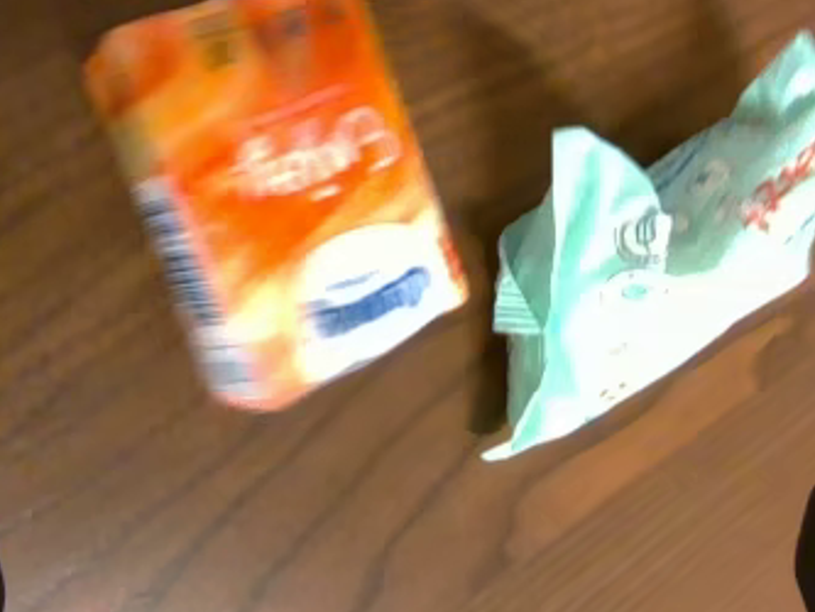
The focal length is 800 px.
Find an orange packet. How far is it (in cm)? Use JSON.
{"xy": [245, 99], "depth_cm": 15.1}
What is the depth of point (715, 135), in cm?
21.1
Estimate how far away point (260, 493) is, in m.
0.19
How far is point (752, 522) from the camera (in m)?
0.25
